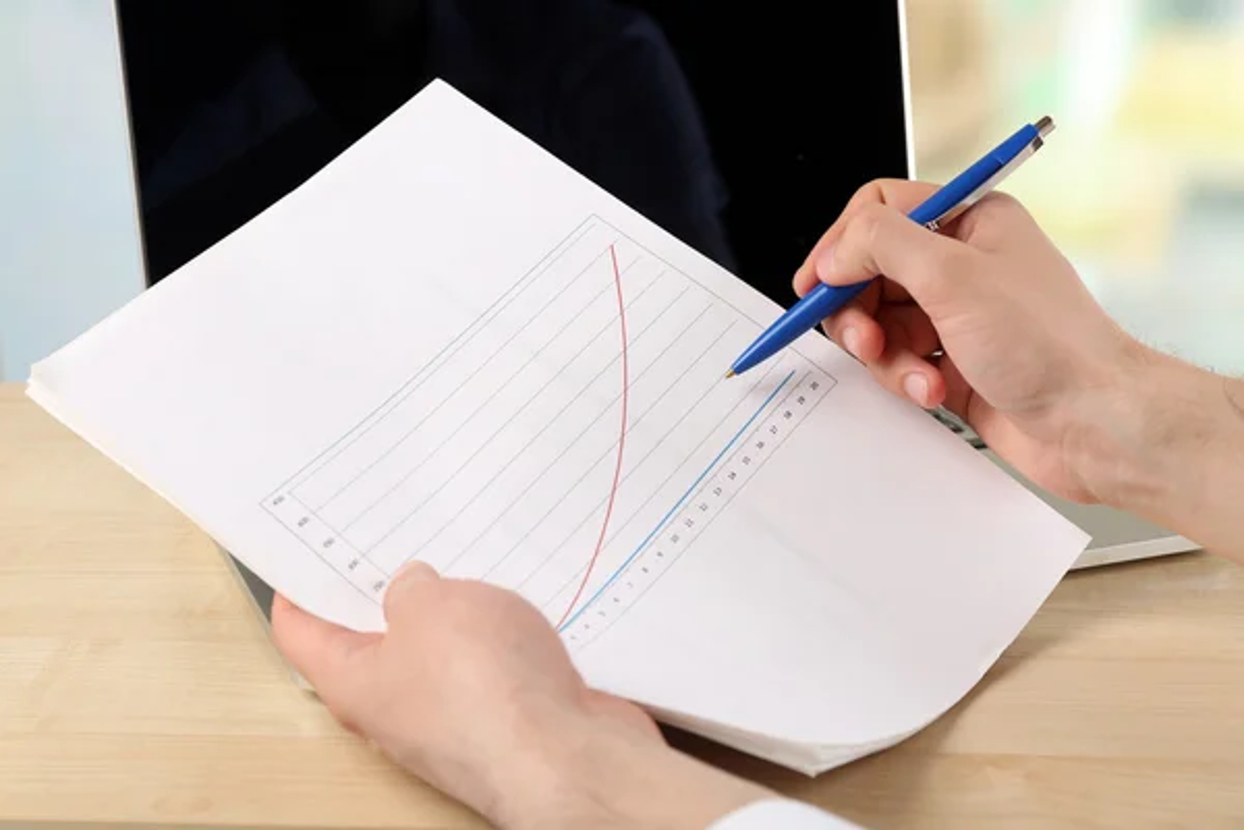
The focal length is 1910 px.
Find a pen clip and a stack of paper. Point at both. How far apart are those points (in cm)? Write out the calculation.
Pen clip: pixel (985, 187), depth ≈ 64.6 cm
Stack of paper: pixel (569, 440), depth ≈ 61.8 cm
Offset across the image ≈ 16.4 cm
Depth offset = 64.6 − 61.8 = 2.8 cm
Distance = √(offset across the image² + depth offset²) = √(16.4² + 2.8²) = 16.6 cm
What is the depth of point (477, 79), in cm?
72.5
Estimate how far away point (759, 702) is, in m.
0.564
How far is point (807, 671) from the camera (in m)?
0.575
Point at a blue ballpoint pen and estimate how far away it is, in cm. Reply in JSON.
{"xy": [925, 216], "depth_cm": 64.9}
